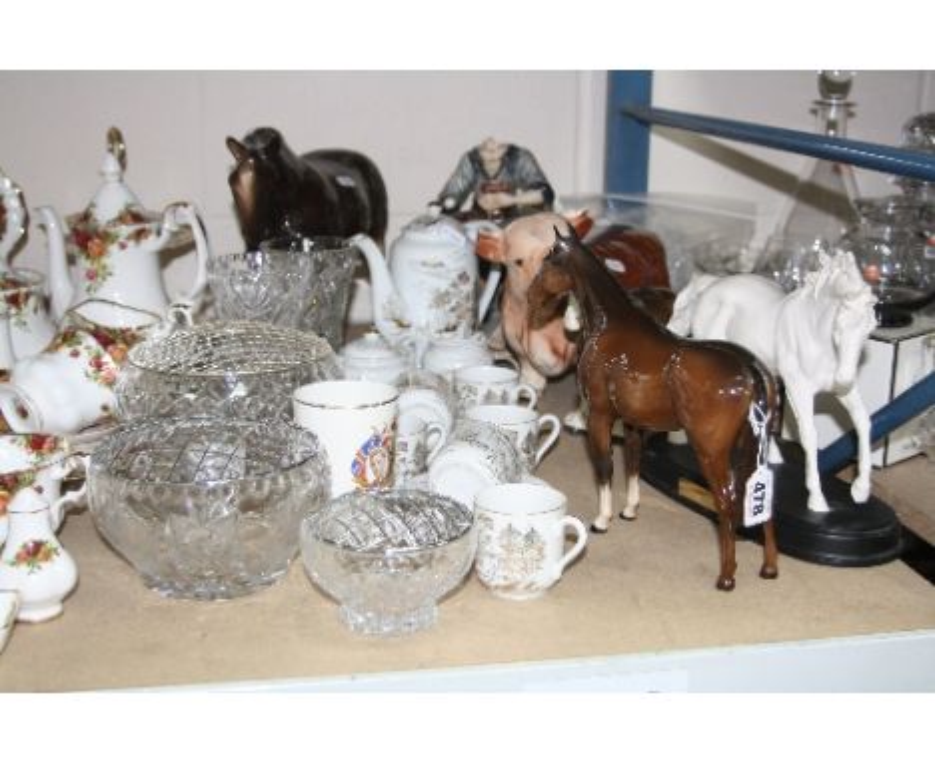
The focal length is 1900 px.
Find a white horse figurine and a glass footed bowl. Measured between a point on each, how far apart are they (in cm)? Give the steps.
White horse figurine: pixel (796, 342), depth ≈ 125.7 cm
Glass footed bowl: pixel (206, 500), depth ≈ 117.3 cm
Gap across the image ≈ 39.1 cm
Depth gap = 125.7 − 117.3 = 8.4 cm
Straight-line distance = √(gap across the image² + depth gap²) = √(39.1² + 8.4²) = 40.0 cm
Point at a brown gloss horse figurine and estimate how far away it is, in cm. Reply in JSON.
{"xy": [658, 394], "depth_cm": 122.7}
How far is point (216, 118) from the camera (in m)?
1.71
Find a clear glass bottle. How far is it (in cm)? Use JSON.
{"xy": [818, 192], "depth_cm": 169.2}
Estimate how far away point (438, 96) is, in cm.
176.1
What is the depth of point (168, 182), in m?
1.72
